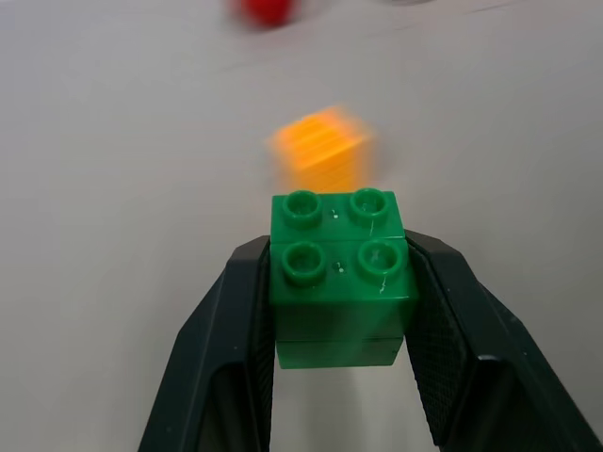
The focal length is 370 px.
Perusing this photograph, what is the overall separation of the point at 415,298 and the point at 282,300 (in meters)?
0.027

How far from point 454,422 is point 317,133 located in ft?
0.499

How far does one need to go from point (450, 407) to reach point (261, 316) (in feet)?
0.118

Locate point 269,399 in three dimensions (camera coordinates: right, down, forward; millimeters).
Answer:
(-6, 33, 71)

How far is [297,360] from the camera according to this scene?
96 millimetres

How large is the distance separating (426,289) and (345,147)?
121 millimetres

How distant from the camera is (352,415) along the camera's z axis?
12.4 cm

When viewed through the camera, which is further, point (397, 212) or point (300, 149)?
point (300, 149)

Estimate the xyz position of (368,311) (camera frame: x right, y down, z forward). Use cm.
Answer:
(1.4, 1.8, 7.8)

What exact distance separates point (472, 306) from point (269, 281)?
0.039 m

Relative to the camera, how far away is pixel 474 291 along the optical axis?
0.065 m

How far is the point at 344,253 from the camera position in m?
0.083

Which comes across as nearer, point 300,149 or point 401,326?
point 401,326

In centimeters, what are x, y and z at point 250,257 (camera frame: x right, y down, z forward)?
(-1.1, 0.6, 7.8)

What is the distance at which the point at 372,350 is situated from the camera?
3.64 inches

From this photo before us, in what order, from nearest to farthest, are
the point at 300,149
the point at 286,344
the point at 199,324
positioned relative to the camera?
the point at 199,324, the point at 286,344, the point at 300,149

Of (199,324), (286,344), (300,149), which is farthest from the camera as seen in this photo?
(300,149)

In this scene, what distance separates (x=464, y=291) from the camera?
0.065 m

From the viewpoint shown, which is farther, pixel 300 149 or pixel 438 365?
pixel 300 149

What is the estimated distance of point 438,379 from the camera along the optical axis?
0.221 feet

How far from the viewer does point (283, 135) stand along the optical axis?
192 mm

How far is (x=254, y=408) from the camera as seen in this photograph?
6.3 centimetres

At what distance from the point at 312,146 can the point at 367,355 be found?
4.61 inches
